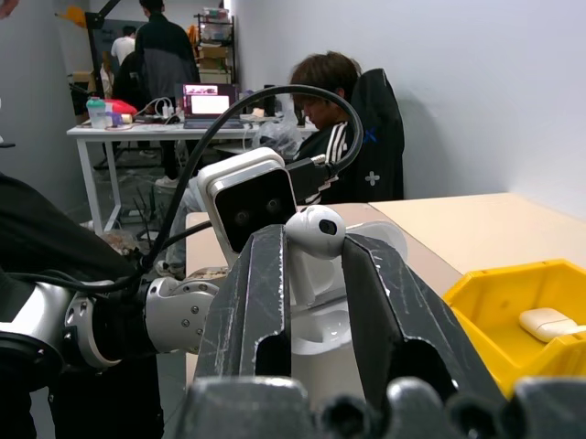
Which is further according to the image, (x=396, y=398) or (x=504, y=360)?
(x=504, y=360)

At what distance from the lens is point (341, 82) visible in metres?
1.144

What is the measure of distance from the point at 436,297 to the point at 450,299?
13.88 inches

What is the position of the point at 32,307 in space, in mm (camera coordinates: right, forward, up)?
(-187, 260, -65)

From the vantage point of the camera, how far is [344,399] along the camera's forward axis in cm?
5.1

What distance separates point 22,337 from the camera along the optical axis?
0.240 meters

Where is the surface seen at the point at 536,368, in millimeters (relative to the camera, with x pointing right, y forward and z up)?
(198, 287, -120)

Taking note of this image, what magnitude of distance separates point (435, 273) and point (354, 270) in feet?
1.601

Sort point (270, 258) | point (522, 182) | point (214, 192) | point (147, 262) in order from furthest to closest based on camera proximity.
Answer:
point (522, 182) > point (147, 262) > point (214, 192) > point (270, 258)

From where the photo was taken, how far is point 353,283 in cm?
8.6

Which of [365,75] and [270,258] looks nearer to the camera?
[270,258]

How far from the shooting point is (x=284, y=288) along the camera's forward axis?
67mm

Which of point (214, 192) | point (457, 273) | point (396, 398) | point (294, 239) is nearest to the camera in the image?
point (396, 398)

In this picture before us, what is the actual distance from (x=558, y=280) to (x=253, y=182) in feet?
1.351

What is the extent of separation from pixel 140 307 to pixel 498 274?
1.175 feet

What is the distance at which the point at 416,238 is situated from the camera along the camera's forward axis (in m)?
0.638

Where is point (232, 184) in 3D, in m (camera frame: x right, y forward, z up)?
(-0.029, 0.183, 0.017)

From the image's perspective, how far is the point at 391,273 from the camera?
0.072 m

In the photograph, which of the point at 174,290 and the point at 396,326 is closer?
the point at 396,326

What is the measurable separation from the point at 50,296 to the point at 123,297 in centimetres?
5.7

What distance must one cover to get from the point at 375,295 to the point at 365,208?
72.2 centimetres

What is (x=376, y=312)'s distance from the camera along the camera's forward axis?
69 millimetres

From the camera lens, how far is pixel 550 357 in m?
0.285
